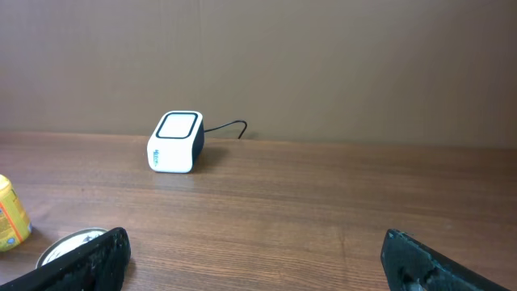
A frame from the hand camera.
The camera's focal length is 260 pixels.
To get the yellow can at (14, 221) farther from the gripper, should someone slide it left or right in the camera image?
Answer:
Left.
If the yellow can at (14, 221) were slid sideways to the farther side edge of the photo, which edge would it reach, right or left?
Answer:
Right.
